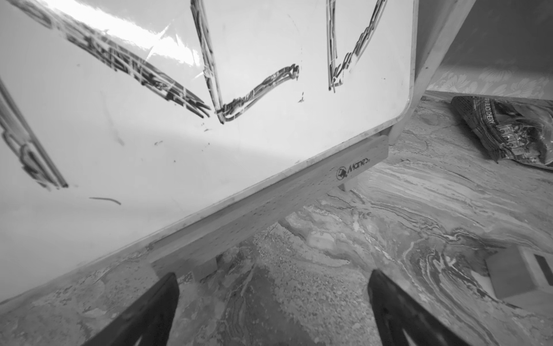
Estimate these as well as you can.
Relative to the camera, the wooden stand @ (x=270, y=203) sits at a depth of 12.5 centimeters.
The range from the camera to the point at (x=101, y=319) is 13.4 centimeters.
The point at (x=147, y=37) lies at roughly 9.4 centimeters from the camera.
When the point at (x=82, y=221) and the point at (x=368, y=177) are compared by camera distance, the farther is the point at (x=368, y=177).
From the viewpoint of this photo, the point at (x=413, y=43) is 18.3 centimeters away.
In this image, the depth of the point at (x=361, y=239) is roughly 17.2 centimeters.
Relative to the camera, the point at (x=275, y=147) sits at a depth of 14.1 centimeters.
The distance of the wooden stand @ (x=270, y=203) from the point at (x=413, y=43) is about 19.7 centimeters.
